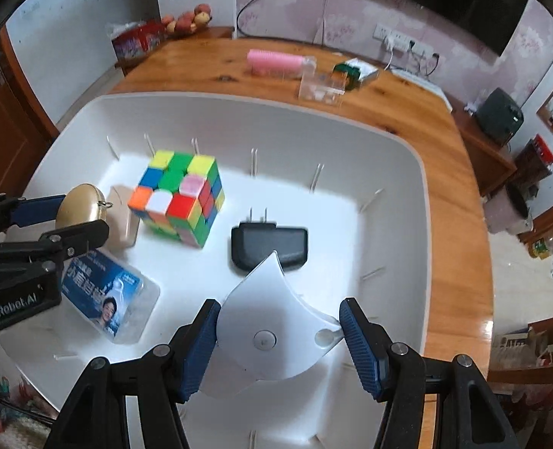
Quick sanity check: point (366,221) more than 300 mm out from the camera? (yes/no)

No.

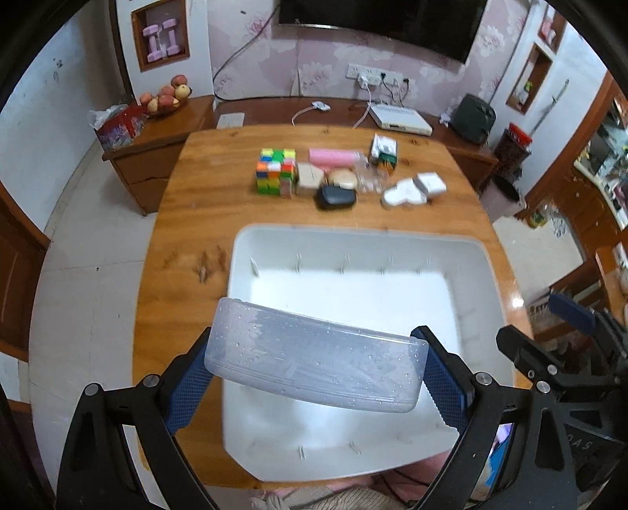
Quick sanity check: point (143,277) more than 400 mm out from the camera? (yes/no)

No.

